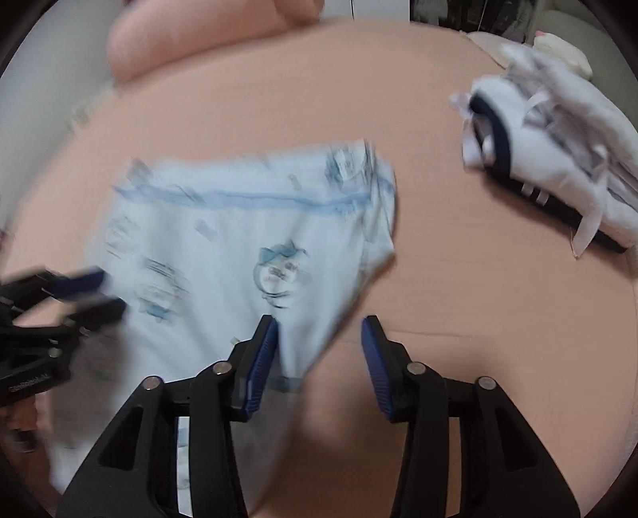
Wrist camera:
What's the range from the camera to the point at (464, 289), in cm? Close to 12 centimetres.
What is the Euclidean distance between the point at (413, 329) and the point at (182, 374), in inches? Roughly 5 inches.
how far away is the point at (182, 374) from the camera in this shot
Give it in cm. Close to 12 centimetres.
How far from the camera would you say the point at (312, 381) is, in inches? About 4 inches.
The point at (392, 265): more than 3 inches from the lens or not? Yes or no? Yes.
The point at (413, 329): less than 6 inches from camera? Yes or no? Yes.
